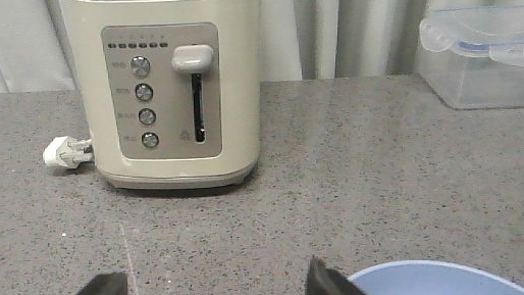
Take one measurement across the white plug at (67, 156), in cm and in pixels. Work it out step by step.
Real size: about 2.9 cm
Opposite edges: (67, 137), (67, 167)
Size in pixels = 167 - 137 = 30 px
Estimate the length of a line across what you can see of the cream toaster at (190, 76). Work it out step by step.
Real size: about 13.9 cm
Opposite edges: (77, 76), (258, 76)
Size in pixels = 258 - 77 = 181 px
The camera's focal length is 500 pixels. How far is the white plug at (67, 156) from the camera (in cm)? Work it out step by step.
Distance = focal length * real size / size in pixels = 500 * 2.9 / 30 = 48.3 cm
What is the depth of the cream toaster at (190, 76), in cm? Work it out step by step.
Distance = focal length * real size / size in pixels = 500 * 13.9 / 181 = 38.4 cm
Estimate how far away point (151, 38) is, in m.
0.35
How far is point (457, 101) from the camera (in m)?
0.55
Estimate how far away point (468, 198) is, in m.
0.42
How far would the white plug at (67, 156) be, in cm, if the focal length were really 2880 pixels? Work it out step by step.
Distance = focal length * real size / size in pixels = 2880 * 2.9 / 30 = 278.4 cm
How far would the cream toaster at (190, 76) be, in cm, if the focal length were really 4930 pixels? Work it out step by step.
Distance = focal length * real size / size in pixels = 4930 * 13.9 / 181 = 378.6 cm
